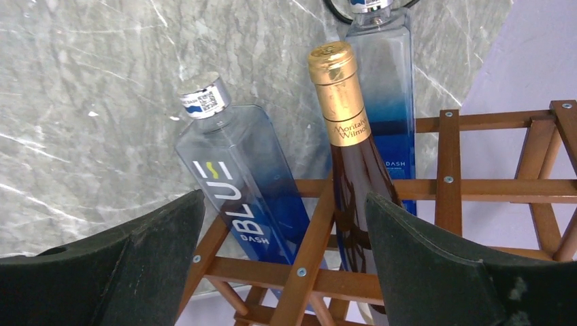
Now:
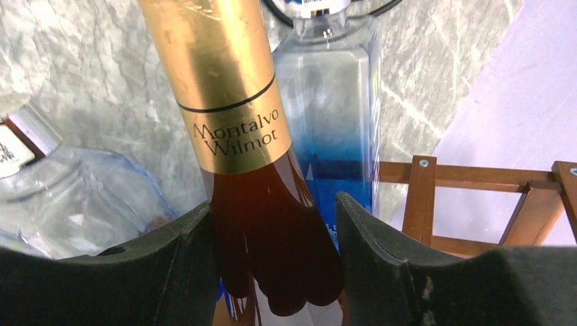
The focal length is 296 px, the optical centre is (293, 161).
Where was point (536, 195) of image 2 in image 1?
[537, 126]
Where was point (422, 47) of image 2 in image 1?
[440, 30]
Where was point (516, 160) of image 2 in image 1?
hidden
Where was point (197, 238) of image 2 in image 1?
on the gripper
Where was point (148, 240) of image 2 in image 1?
on the gripper
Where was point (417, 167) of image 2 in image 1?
[444, 117]
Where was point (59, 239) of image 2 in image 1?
[241, 150]
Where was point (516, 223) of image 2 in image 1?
[526, 154]
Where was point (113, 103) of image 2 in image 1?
[231, 84]
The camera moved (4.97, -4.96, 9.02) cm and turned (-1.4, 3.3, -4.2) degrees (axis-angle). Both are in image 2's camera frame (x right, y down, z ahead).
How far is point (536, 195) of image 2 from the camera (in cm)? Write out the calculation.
Same point in image 1: (537, 126)
Lens distortion: small
Without the rotation = (537, 126) rotated by (1.4, -3.3, 4.2) degrees = (512, 137)
Shift in y = 137 - 195 = -58 px
Pixels from centre = 137 - 161 = -24 px
Depth = (focal length * move down - pixels from centre * move ahead) / shift = (296 * (-4.96) - (-24) * 9.02) / (-58) = (-1468.16 - (-216.48)) / (-58) = -1251.68 / (-58) = 21.6 cm
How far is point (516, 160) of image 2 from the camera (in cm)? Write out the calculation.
Same point in image 1: hidden, so can't triangulate
Depth by eye ~ 32.8 cm
